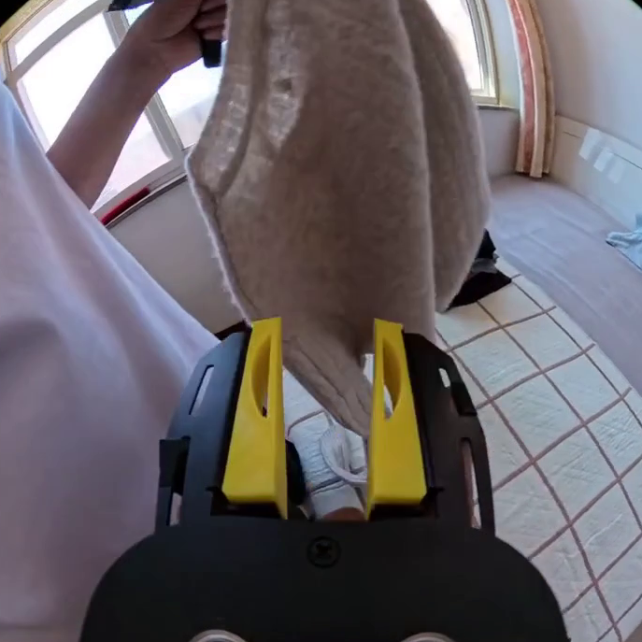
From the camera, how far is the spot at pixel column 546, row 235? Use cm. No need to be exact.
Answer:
86 cm
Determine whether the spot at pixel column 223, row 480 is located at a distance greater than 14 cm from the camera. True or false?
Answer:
false
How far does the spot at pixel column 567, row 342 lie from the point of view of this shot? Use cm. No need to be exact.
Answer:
53 cm
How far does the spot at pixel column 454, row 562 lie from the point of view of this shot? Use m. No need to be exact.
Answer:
0.03 m
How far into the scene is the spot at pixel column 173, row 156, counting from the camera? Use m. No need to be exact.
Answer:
1.04 m
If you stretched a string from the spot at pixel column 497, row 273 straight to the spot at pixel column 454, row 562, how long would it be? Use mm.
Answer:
898 mm
